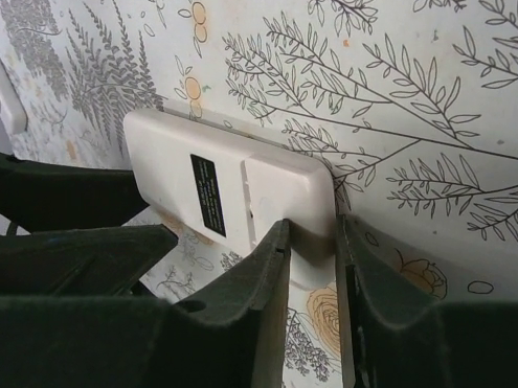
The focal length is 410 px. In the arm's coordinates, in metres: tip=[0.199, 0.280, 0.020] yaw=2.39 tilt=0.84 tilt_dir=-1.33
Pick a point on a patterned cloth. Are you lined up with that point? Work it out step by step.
Patterned cloth: at (458, 65)
Going straight down, the gripper lands at: (314, 229)
Gap right in the image ≈ 0.041 m
Gap up in the image ≈ 0.062 m
Image right, in the arm's axes = (cos(yaw), sin(yaw)) = (cos(2.39), sin(2.39)) = (-0.731, 0.683)
Image up, in the arm's axes = (-sin(yaw), cos(yaw)) = (-0.683, -0.731)
Move = gap right × image right + gap up × image up = 0.041 × (-0.731, 0.683) + 0.062 × (-0.683, -0.731) = (-0.072, -0.017) m
Target = tip + move = (0.199, 0.280) + (-0.072, -0.017) = (0.127, 0.263) m
Length of the move = √((-0.072)² + (-0.017)²) = 0.074 m
Lined up (within 0.02 m)? 0.074 ≥ 0.02, so no
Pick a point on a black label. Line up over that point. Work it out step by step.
Black label: at (203, 167)
Going straight down, the gripper lands at: (314, 229)
Gap right in the image ≈ -0.057 m
Gap up in the image ≈ 0.010 m
Image right, in the arm's axes = (cos(yaw), sin(yaw)) = (cos(2.39), sin(2.39)) = (-0.731, 0.683)
Image up, in the arm's axes = (-sin(yaw), cos(yaw)) = (-0.683, -0.731)
Move = gap right × image right + gap up × image up = -0.057 × (-0.731, 0.683) + 0.010 × (-0.683, -0.731) = (0.035, -0.046) m
Target = tip + move = (0.199, 0.280) + (0.035, -0.046) = (0.234, 0.234) m
Length of the move = √(0.035² + (-0.046)²) = 0.058 m
Lined up to begin with (within 0.02 m)? 0.058 ≥ 0.02, so no
